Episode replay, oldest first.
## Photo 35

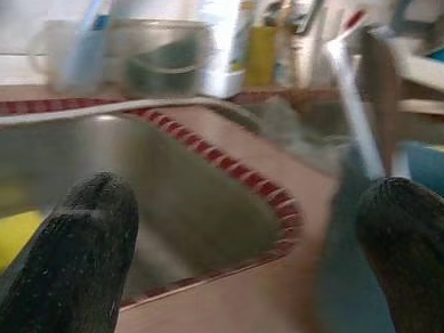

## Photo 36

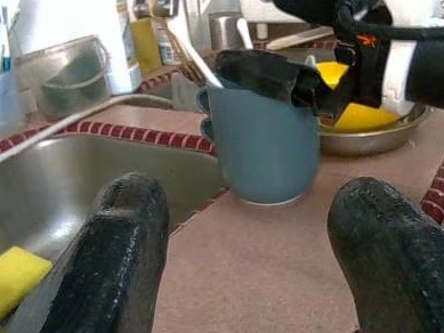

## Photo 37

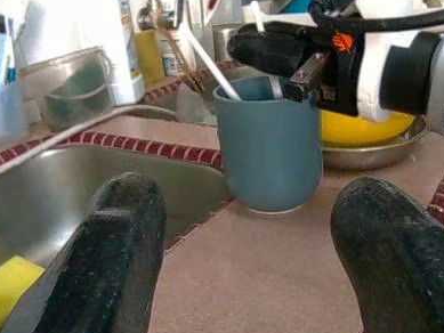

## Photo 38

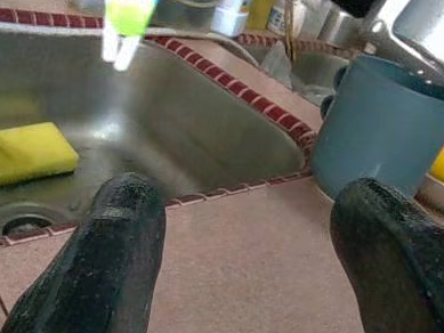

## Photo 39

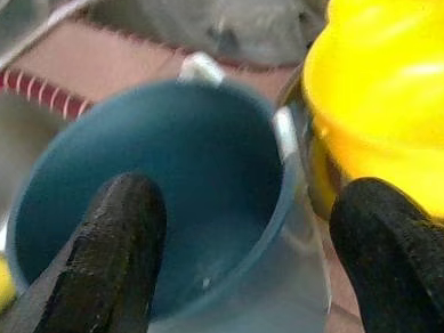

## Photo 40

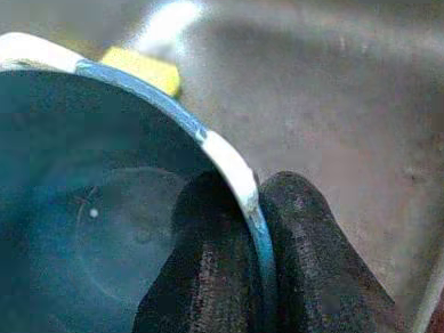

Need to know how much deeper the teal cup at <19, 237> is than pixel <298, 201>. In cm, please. 5.7
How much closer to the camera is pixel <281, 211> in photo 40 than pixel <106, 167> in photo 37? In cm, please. 51.8
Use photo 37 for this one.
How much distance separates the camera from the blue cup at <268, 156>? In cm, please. 34.4
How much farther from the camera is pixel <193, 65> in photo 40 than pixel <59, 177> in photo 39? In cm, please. 25.4
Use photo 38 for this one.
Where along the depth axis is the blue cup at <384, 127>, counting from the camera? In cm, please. 29.9
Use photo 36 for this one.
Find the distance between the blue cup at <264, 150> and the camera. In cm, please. 33.1
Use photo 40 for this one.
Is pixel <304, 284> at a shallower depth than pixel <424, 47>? yes
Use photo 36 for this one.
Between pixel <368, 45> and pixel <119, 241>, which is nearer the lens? pixel <119, 241>
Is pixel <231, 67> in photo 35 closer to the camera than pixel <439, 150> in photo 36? no
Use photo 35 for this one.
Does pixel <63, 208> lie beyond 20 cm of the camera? no
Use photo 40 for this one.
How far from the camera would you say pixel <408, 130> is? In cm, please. 32.6
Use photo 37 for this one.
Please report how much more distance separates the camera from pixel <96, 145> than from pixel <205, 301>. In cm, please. 31.5
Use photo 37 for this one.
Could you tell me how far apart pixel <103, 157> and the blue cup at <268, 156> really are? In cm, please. 31.4
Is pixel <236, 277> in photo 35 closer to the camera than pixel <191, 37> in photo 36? yes
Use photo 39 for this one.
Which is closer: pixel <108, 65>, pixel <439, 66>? pixel <439, 66>
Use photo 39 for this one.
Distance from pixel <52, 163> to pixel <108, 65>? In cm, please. 21.9
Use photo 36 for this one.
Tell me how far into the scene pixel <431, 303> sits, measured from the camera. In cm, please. 6.3
